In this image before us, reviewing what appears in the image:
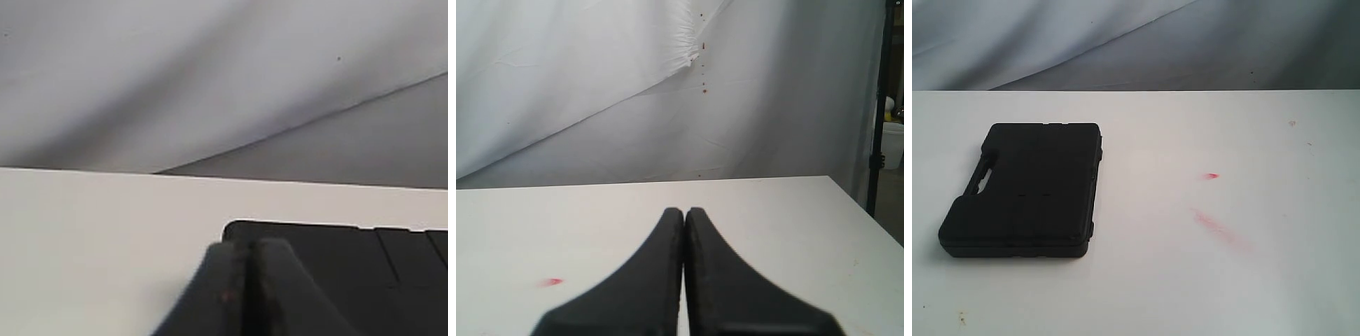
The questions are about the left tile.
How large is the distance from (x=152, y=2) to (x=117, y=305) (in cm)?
49.2

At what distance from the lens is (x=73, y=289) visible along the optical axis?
1.706ft

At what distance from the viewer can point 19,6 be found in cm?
88.5

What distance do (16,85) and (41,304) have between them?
48.9cm

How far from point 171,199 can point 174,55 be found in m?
0.317

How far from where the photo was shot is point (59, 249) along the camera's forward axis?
0.569 m

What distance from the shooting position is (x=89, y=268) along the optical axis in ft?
1.792

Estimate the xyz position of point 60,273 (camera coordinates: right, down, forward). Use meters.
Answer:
(-0.122, 0.079, 0.538)

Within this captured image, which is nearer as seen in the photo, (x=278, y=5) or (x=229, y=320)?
(x=229, y=320)

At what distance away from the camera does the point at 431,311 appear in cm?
42.4

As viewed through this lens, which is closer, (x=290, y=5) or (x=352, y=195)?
(x=352, y=195)

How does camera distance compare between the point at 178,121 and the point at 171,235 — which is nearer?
the point at 171,235

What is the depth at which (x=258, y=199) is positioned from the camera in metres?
0.668

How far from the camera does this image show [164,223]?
24.21 inches

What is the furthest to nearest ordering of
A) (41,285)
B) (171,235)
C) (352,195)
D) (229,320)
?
(352,195) > (171,235) > (41,285) > (229,320)

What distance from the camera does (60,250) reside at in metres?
0.567

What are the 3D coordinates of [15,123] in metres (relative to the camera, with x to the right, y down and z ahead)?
(-0.278, -0.060, 0.947)

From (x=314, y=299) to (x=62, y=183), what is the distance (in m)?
0.605

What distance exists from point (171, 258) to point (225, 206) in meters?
0.103

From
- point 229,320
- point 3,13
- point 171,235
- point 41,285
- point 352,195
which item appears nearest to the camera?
point 229,320

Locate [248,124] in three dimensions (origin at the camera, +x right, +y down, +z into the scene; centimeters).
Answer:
(3.4, -6.0, 97.4)

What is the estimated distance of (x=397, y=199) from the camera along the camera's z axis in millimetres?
692

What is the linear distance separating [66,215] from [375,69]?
0.504 meters
